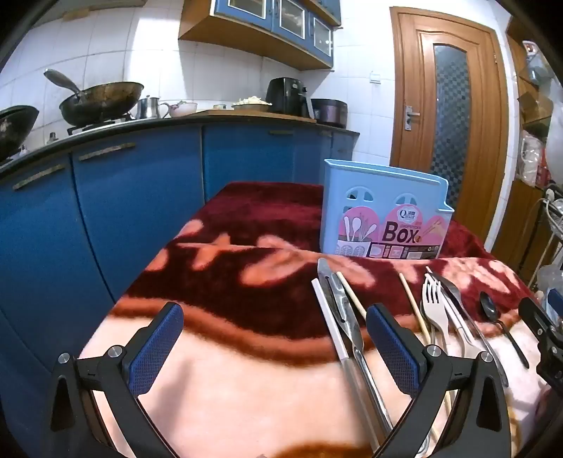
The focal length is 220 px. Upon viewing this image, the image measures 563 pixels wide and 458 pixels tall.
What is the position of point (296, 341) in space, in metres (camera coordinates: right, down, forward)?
(0.014, 0.073, 0.148)

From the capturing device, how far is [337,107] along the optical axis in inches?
47.09

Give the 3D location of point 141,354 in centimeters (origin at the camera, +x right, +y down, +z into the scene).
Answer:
(-5.2, 4.3, 6.3)

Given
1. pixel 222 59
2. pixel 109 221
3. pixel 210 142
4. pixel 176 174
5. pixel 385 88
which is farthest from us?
pixel 385 88

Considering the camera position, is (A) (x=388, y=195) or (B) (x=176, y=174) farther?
(B) (x=176, y=174)

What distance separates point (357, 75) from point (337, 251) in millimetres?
1600

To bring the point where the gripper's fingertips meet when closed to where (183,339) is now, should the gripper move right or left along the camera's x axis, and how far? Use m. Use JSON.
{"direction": "left", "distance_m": 0.070}

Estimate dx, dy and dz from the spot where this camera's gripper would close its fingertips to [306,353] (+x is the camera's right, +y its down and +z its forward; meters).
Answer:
(0.021, 0.044, 0.009)

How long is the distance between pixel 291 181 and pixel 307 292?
2.787 feet

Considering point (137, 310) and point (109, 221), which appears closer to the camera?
point (137, 310)

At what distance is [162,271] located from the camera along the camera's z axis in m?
0.211

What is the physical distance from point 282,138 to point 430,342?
0.866 m

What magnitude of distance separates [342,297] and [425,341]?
0.088m

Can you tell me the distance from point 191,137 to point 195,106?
311 millimetres

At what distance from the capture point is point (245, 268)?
22.4cm

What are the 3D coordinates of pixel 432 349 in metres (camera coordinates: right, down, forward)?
(0.061, 0.042, 0.061)

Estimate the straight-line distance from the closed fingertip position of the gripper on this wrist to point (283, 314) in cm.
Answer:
4.8

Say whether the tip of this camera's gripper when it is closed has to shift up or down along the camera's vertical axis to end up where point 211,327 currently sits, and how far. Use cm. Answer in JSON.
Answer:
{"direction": "down", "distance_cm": 3.3}

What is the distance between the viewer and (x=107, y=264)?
44.7 centimetres

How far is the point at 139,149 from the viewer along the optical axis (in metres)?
0.429

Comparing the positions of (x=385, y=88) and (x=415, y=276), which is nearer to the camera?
(x=415, y=276)

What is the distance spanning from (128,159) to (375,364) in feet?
1.952

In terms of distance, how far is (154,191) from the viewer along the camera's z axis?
1.660ft

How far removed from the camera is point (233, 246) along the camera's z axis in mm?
263

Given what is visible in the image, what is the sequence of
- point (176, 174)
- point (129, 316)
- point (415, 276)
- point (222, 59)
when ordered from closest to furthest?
point (129, 316) → point (415, 276) → point (176, 174) → point (222, 59)

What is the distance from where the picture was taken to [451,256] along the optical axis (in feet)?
0.951

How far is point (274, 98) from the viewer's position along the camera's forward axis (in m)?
1.058
